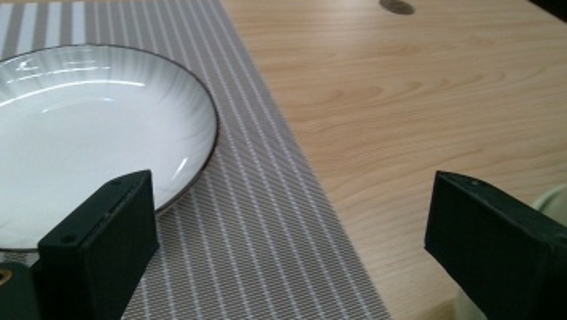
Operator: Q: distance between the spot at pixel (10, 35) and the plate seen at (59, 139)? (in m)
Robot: 0.16 m
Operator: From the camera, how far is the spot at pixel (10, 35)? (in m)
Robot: 0.31 m
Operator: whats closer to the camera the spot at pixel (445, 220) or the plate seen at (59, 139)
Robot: the spot at pixel (445, 220)
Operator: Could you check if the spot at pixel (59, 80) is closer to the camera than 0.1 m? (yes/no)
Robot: no
